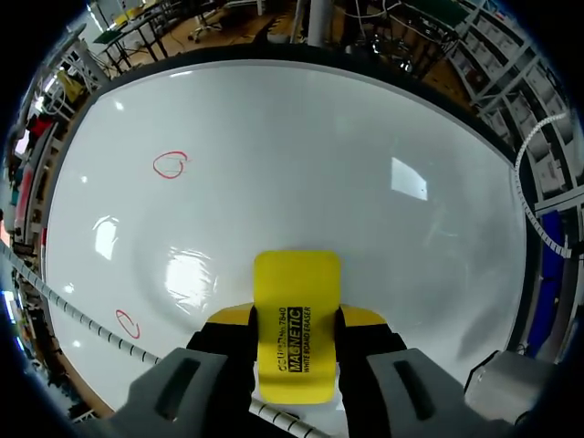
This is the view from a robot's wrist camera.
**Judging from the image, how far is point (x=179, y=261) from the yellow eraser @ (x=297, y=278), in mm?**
97mm

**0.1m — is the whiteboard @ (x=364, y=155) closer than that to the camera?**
nope

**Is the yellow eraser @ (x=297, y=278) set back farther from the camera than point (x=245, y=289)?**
nope

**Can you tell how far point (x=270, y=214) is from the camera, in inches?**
5.3in

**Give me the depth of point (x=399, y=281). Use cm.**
12.9cm

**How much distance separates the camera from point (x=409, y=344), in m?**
0.120m

